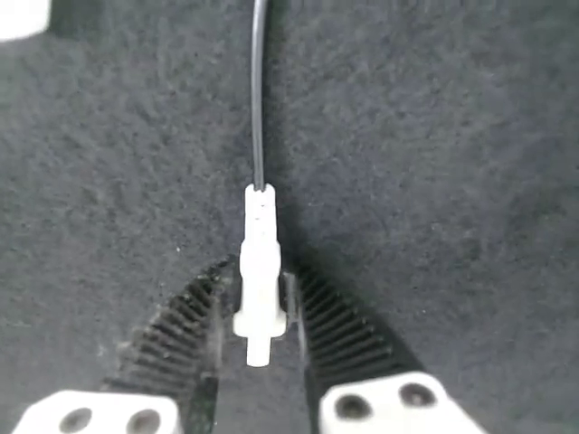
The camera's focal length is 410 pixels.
Operator: What's the camera's distance to the spot at pixel <337, 402>, in inches? Just the number.
Robot: 3
Operator: Work out how far the spot at pixel <140, 284> is from the camera's viewpoint. [inches] Just the number.
Robot: 5
Operator: Let me know the depth of the spot at pixel <296, 414>. [inches] Just the number.
Robot: 6
Operator: Need the farther of the spot at pixel <409, 203> and the spot at pixel <513, 377> from the camera.
Robot: spot at pixel <513, 377>
Operator: The spot at pixel <47, 347> closer than the spot at pixel <77, 236>? Yes or no?
Robot: no
